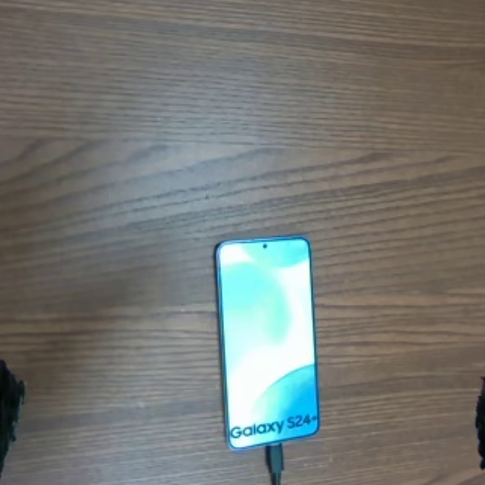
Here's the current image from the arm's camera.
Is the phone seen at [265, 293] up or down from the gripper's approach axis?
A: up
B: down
B: down
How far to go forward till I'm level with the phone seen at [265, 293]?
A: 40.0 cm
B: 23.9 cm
B: 23.9 cm
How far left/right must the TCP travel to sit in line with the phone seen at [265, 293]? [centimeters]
right 0.8 cm
